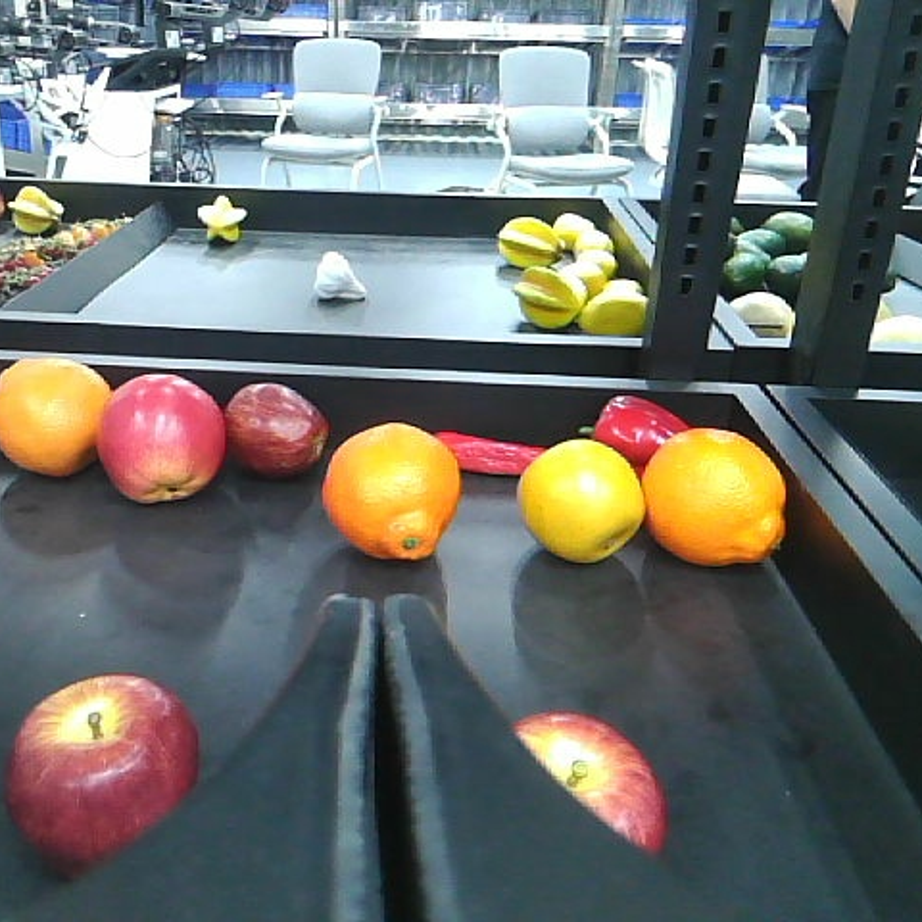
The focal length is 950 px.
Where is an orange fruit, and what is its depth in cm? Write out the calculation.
Position in the image: (390, 490)
Endpoints: (326, 469), (454, 511)
Span in the image = √((454 - 326)² + (511 - 469)²) = 135 px
Real span ≈ 8.9 cm
Depth = focal length · real span / span in the image = 950 · 8.9 / 135 = 62.6 cm
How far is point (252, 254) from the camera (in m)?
1.306
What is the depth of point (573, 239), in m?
1.439
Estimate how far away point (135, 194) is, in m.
1.435
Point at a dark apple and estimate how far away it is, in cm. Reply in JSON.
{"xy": [104, 757], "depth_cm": 38.2}
